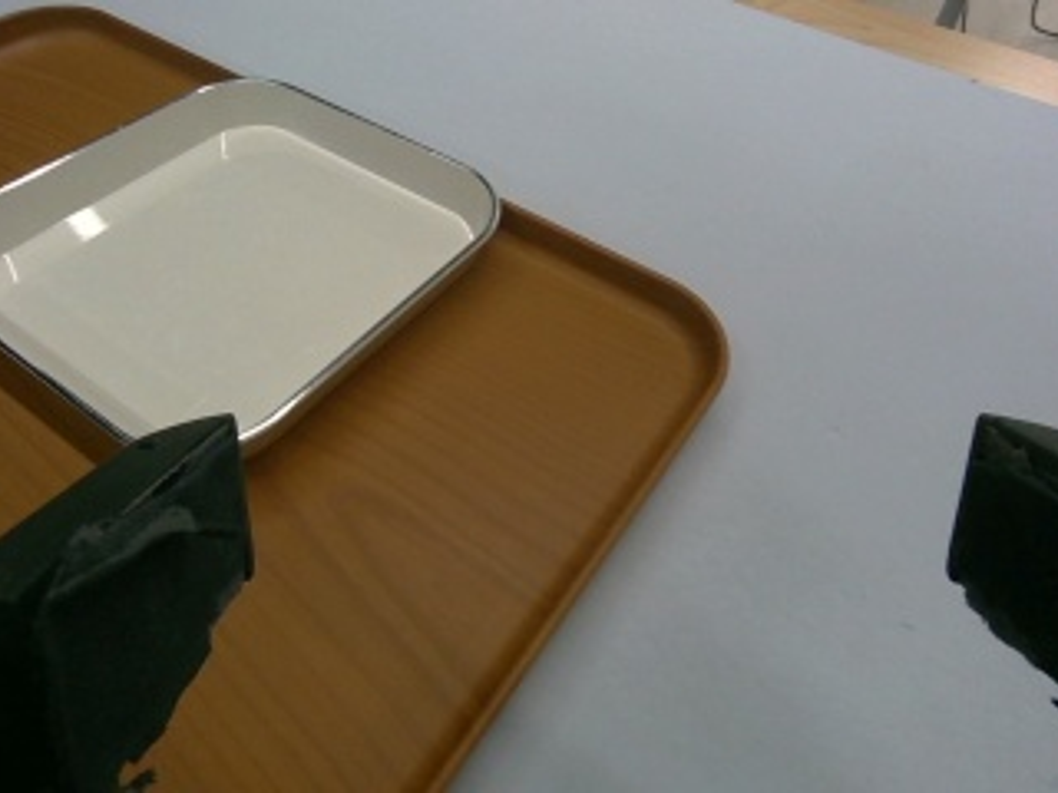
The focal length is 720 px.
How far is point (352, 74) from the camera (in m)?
0.346
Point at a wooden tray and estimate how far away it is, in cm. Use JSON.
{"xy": [451, 487], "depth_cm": 20.8}
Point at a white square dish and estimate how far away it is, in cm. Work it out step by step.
Location: (196, 265)
Opposite edges: (48, 382), (351, 115)
Span in the image = sqrt((351 - 48)^2 + (382 - 115)^2) = 404 px
Real span ≈ 15.2 cm
Depth = focal length * real span / span in the image = 720 * 15.2 / 404 = 27.1 cm
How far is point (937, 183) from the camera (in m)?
0.308
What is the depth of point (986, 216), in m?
0.296
